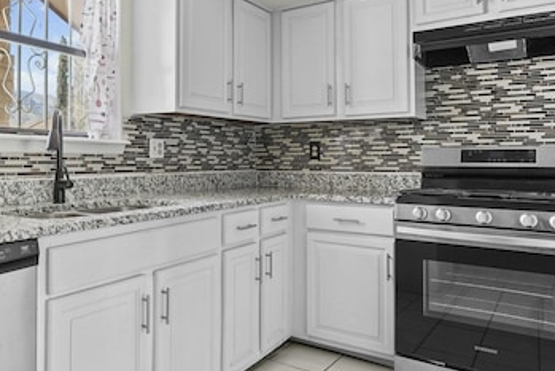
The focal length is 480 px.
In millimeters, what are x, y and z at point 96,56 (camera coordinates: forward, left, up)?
(2450, 974, 691)

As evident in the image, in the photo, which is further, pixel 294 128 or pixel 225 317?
pixel 294 128

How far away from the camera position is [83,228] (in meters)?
1.56

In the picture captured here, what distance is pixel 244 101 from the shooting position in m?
3.06

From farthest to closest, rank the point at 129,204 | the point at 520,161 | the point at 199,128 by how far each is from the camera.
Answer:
the point at 199,128
the point at 520,161
the point at 129,204

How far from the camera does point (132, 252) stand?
69.9 inches

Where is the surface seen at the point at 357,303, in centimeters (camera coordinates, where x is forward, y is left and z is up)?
(283, -43, -66)

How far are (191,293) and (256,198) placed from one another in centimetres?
72

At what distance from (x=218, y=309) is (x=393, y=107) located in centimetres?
161

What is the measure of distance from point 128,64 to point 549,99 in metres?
2.37

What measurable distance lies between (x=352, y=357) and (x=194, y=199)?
4.49 feet

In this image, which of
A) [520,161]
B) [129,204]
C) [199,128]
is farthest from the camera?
[199,128]

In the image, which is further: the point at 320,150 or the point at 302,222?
the point at 320,150

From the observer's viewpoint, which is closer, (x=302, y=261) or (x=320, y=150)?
(x=302, y=261)

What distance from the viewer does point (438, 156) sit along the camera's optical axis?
9.39ft

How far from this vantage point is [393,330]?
2.71m

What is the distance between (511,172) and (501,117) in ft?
1.47

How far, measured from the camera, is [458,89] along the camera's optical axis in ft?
10.2

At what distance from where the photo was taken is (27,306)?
1.40 meters

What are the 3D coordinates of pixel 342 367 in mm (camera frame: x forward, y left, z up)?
(2814, -348, -1013)

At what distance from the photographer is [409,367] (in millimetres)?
2573

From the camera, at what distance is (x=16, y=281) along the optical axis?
53.7 inches

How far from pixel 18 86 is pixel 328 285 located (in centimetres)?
201
